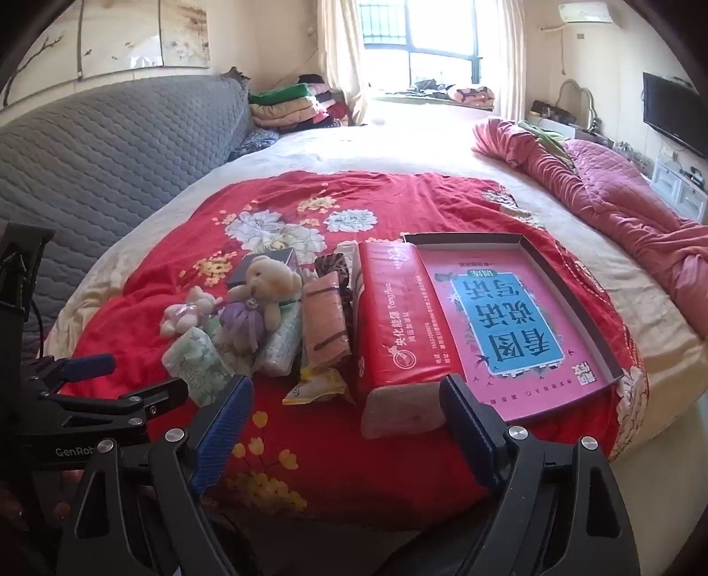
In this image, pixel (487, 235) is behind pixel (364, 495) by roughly 211mm.
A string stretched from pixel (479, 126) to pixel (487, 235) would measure 898mm.
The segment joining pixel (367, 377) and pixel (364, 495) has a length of 117mm.
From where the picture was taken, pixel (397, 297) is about 228mm away.
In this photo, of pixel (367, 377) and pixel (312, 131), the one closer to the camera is pixel (367, 377).
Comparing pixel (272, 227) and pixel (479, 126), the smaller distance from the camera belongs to pixel (272, 227).
